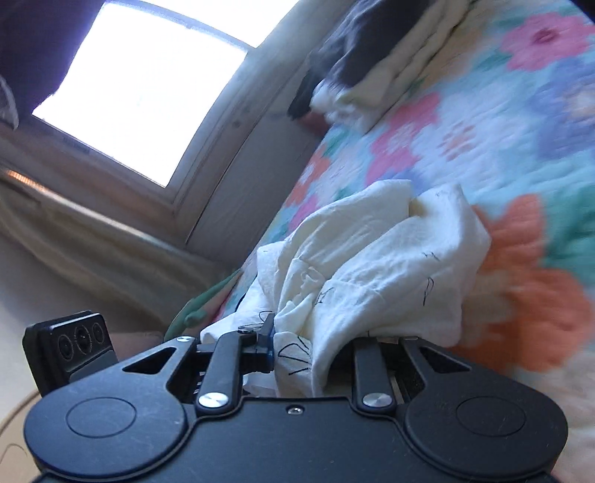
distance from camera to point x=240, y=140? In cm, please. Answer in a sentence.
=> Point x=240, y=140 appears at a camera distance of 96.5cm.
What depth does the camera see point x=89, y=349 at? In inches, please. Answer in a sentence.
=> The camera is separated from point x=89, y=349 by 6.2in.
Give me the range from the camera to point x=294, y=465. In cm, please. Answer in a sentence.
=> The distance from the camera to point x=294, y=465 is 4.0cm.
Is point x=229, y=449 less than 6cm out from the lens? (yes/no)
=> yes
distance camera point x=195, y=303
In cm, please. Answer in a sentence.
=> The camera sees point x=195, y=303 at a depth of 75.0cm.
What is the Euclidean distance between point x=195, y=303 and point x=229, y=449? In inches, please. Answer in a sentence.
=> The direct distance between point x=195, y=303 and point x=229, y=449 works out to 30.0in.
